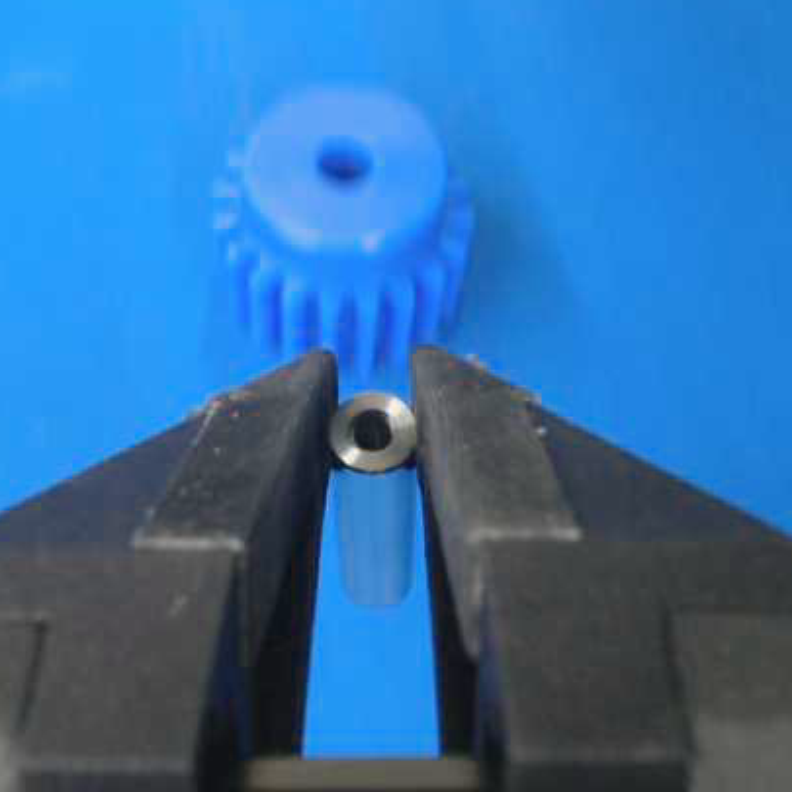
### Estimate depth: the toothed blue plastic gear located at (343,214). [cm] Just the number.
28.8

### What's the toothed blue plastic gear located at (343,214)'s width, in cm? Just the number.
6.2

